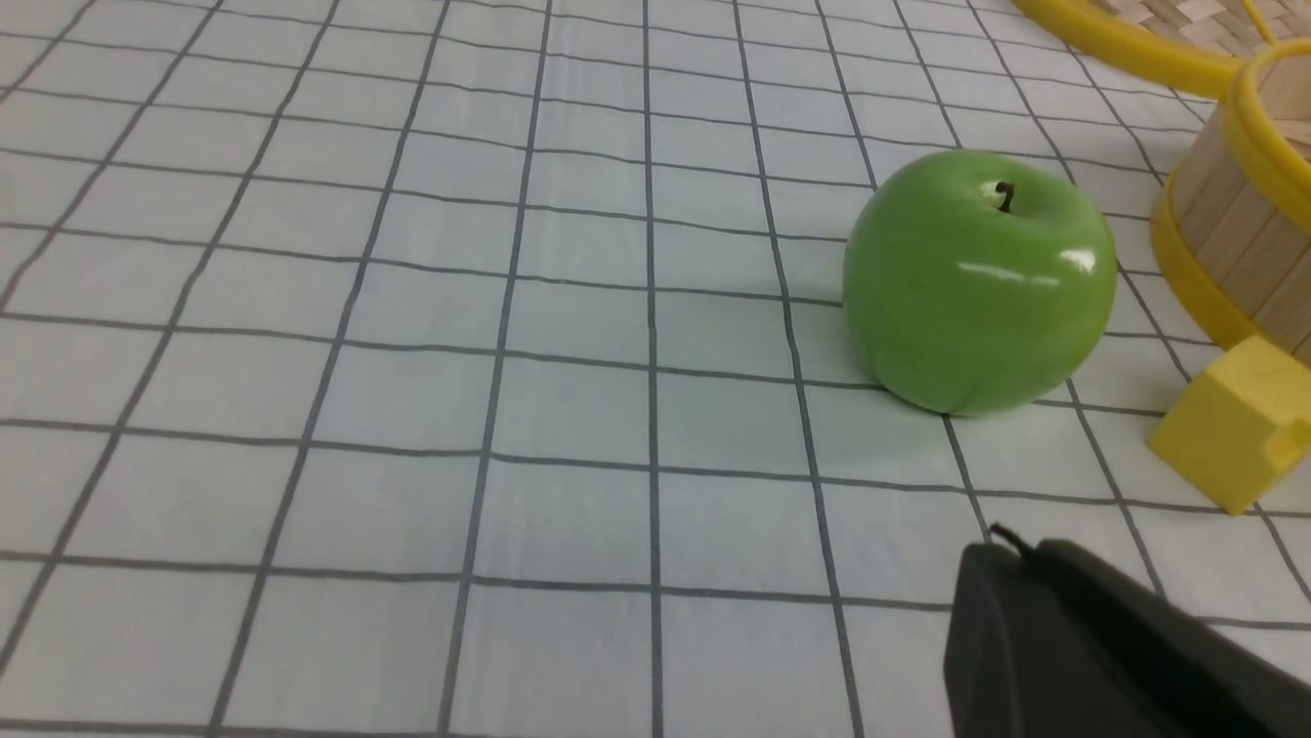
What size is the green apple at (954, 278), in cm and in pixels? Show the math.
Physical size ≈ 7.7 cm
Opposite edges: (849, 238), (1100, 334)
Apparent size = √((1100 - 849)² + (334 - 238)²) = 269 px
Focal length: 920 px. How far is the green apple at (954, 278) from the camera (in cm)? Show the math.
Distance from the camera = focal length · physical size / apparent size = 920 · 7.7 / 269 = 26.3 cm
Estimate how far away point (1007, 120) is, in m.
0.448
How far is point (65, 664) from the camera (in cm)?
20.6
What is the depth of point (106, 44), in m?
0.383
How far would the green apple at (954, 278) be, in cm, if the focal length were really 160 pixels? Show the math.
Distance from the camera = focal length · physical size / apparent size = 160 · 7.7 / 269 = 4.6 cm
